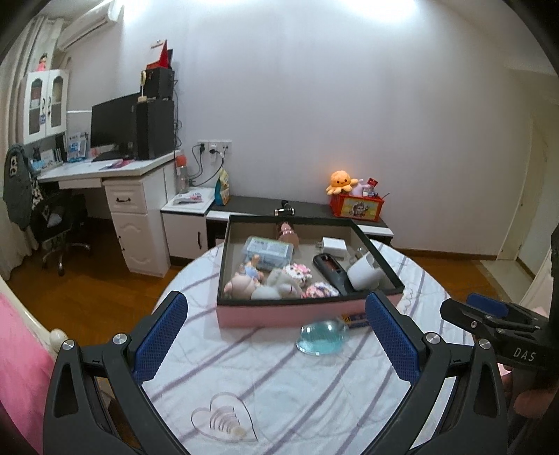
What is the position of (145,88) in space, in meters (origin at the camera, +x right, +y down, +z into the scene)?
(-0.767, -0.844, 0.900)

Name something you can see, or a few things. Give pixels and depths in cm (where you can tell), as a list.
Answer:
- blue glass dome (320, 337)
- small printed pack (355, 319): 28.1 cm
- low black-and-white cabinet (307, 209): 142.2 cm
- clear acrylic heart (223, 420)
- white mug (365, 273): 31.8 cm
- red toy box (356, 207): 132.7 cm

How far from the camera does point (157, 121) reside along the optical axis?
1.037 meters

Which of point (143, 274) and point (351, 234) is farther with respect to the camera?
point (143, 274)

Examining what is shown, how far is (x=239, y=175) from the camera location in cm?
147.3

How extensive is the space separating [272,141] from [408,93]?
1101 millimetres

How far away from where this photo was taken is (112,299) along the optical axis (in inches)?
39.91

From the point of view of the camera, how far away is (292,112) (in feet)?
4.125

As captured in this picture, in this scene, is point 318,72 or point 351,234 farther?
point 318,72

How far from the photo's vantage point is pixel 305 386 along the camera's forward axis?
0.202 meters

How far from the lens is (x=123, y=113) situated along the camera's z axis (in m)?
1.071

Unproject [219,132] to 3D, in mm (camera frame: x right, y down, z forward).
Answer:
(-369, -661, 1329)

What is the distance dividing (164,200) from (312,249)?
1120 millimetres

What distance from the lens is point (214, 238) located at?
4.283 feet

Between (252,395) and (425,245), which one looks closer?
(252,395)

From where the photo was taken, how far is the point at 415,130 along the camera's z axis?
123.5 centimetres

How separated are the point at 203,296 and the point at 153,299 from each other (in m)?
1.044

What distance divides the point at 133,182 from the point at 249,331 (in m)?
1.048
